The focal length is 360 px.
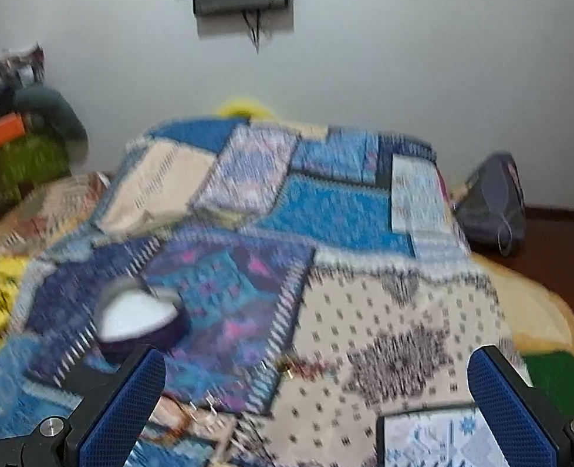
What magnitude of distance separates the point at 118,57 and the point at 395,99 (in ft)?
4.296

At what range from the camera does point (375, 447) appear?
9.01 inches

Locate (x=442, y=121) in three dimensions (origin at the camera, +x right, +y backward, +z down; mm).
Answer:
(693, -1473, -511)

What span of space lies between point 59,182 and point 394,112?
139.2 centimetres

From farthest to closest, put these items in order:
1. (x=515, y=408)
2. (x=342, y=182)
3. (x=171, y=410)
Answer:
(x=342, y=182) → (x=171, y=410) → (x=515, y=408)

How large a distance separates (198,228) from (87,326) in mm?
211

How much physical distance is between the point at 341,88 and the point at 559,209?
136.6 cm

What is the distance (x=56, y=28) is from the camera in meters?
1.377

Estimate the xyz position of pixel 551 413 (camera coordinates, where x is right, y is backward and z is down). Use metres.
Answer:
(0.067, -0.065, 0.046)

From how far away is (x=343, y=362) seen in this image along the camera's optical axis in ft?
1.091

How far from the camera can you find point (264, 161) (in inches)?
32.09

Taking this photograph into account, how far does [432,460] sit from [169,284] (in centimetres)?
33.0

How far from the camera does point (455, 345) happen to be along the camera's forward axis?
28.0 centimetres

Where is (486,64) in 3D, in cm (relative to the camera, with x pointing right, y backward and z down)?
(85.9, -129.6, -76.0)

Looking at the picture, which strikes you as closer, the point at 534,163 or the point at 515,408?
the point at 515,408

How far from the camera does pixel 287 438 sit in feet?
0.857

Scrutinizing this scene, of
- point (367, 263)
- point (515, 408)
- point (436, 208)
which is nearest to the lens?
point (515, 408)

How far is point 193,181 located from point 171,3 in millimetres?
1106

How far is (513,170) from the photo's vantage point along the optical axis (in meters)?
1.387

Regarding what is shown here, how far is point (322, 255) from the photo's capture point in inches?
18.06

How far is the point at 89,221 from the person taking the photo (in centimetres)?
66.5

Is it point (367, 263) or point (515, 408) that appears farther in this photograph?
point (367, 263)

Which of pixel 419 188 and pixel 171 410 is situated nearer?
pixel 171 410
